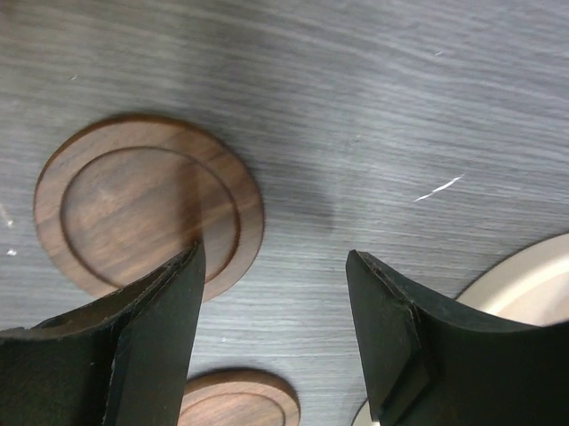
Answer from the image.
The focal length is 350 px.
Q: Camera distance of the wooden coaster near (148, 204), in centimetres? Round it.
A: 14 centimetres
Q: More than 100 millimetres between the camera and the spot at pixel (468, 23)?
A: Yes
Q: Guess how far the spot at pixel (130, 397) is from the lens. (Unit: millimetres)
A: 75 millimetres
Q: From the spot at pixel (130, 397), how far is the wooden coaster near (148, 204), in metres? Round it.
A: 0.08 metres
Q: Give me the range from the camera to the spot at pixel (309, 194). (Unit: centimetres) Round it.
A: 16 centimetres
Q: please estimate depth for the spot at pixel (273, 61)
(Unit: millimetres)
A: 128 millimetres
